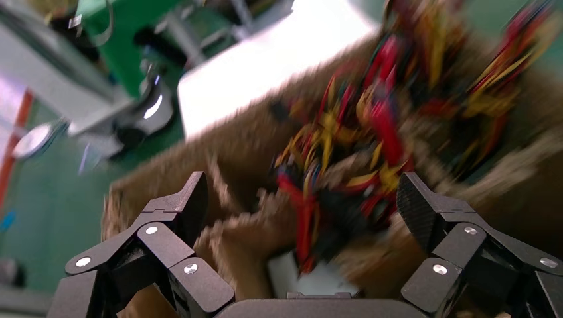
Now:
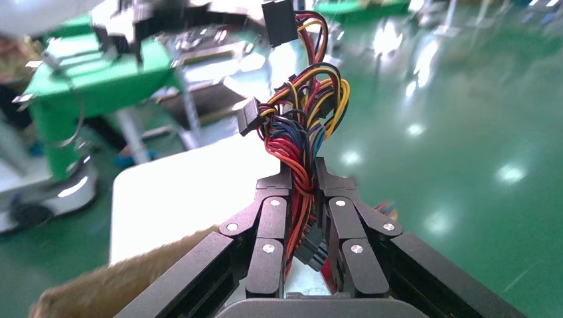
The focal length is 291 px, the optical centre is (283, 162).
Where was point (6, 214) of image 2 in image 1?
[112, 138]
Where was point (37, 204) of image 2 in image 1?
[131, 127]
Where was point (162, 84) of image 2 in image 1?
out of view
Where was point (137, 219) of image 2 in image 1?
[204, 119]
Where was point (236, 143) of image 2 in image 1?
[292, 20]
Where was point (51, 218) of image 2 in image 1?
[146, 138]
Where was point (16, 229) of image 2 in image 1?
[124, 149]
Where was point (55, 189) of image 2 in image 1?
[140, 110]
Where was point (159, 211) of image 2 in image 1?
[222, 108]
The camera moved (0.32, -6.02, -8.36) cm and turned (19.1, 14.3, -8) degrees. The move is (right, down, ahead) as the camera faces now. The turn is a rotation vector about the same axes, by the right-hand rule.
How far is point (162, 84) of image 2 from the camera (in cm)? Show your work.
Same point in image 1: out of view, so can't triangulate
Depth by eye ≈ 116.8 cm
